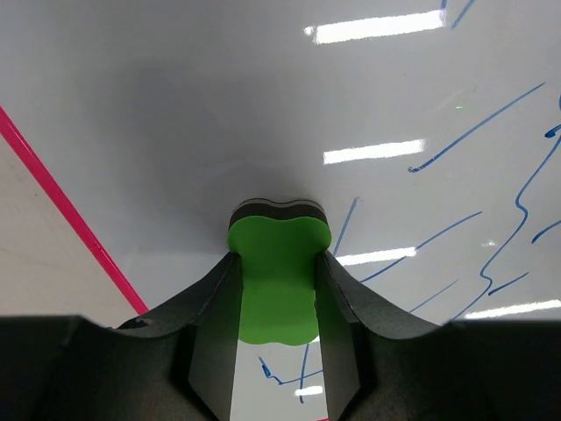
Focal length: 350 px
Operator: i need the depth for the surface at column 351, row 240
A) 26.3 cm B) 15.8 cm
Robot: B
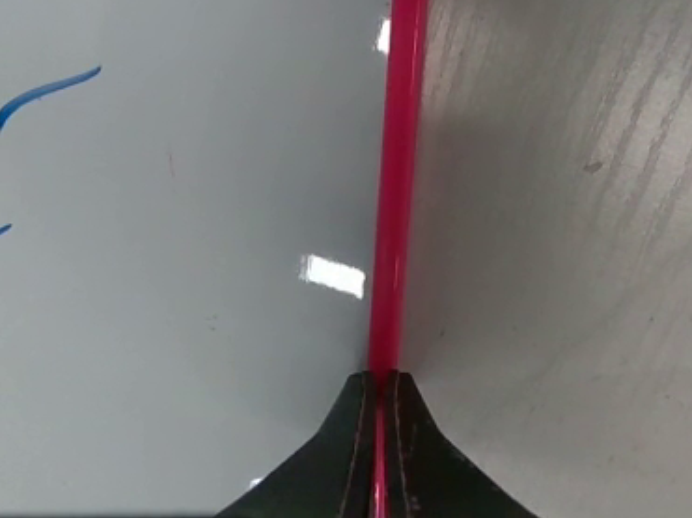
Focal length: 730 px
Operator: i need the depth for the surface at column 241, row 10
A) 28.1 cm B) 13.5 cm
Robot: B
